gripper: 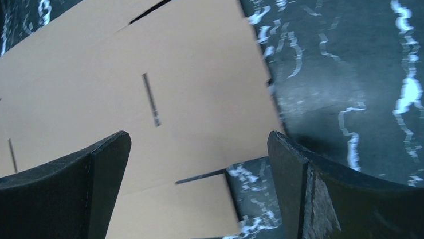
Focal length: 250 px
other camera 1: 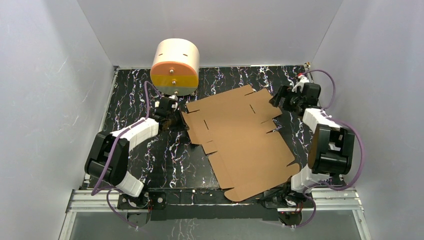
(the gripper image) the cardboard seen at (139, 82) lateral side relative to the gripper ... Left
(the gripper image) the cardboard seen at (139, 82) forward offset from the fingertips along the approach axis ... 0.120 metres
